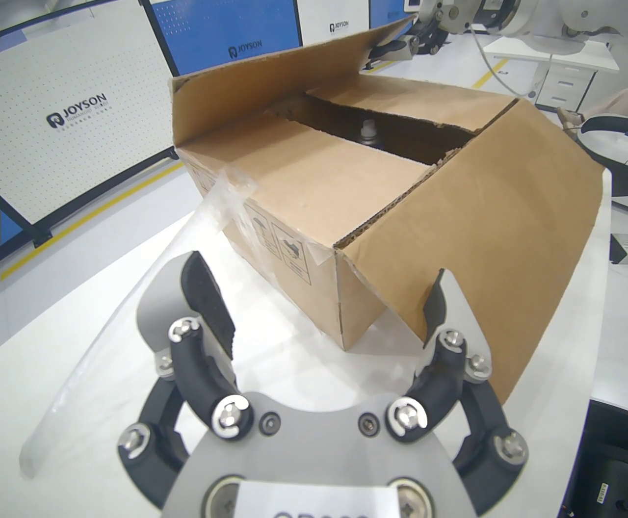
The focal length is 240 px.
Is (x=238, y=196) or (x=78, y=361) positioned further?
(x=78, y=361)

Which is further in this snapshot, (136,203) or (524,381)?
(136,203)

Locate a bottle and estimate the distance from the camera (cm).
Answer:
(366,129), 28.1 cm

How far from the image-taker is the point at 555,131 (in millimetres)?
203

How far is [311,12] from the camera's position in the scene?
90.83 inches

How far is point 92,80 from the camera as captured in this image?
1.43 m

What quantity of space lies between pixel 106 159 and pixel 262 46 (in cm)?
174.0

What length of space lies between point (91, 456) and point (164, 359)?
0.881 feet

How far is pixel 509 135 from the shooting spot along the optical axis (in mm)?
183

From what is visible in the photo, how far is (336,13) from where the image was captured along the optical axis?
252.7cm

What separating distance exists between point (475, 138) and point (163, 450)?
0.25 m

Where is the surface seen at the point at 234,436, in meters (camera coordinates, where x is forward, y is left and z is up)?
(0.056, 0.021, -0.044)

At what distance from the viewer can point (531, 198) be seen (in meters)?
0.17

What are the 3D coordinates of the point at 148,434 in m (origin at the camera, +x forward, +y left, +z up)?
(0.065, 0.051, -0.052)

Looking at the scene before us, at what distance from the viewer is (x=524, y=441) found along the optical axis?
0.06 m

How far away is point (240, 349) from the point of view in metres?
0.27

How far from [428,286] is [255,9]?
2934 mm
